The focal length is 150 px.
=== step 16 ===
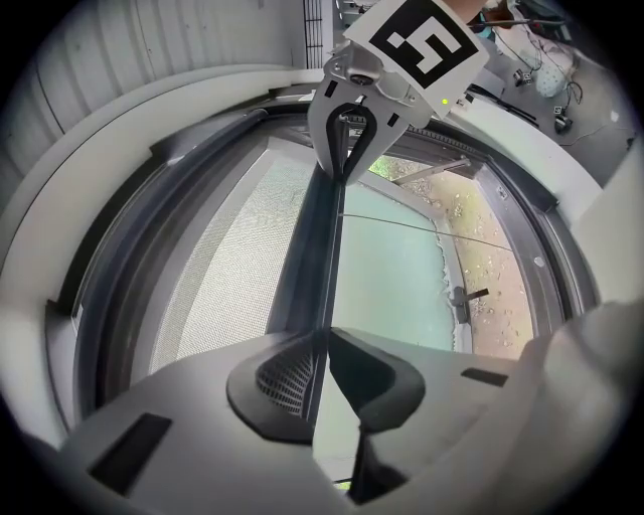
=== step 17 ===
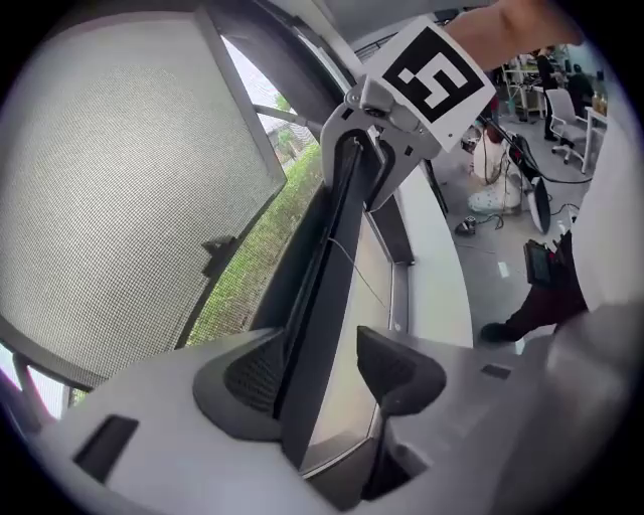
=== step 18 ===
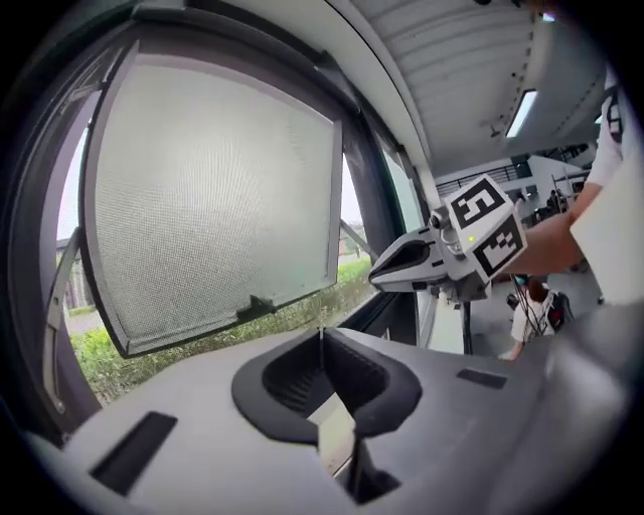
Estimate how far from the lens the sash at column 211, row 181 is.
32.0 centimetres.
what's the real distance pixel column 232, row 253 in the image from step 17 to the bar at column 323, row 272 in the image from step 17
32.8 centimetres.
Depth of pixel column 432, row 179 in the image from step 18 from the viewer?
239.1 centimetres.
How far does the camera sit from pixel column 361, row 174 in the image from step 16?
16.1 centimetres.
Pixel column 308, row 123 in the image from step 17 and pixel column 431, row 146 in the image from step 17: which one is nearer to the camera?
Pixel column 431, row 146 in the image from step 17.
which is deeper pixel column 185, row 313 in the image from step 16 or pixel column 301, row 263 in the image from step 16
Pixel column 185, row 313 in the image from step 16.
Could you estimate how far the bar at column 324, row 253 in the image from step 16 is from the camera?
13.5 centimetres.
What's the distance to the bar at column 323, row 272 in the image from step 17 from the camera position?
14.8 centimetres.
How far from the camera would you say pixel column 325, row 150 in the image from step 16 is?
14.5 centimetres.
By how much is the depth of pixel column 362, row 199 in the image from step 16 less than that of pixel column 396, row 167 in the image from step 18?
87.2 centimetres.
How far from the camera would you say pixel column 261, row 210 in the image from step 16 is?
33.4 centimetres.
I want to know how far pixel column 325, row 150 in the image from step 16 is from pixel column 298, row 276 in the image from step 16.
13.5 centimetres.
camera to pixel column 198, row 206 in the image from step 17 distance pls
31.3 centimetres.
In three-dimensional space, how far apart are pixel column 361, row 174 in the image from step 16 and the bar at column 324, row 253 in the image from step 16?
10.6 centimetres.
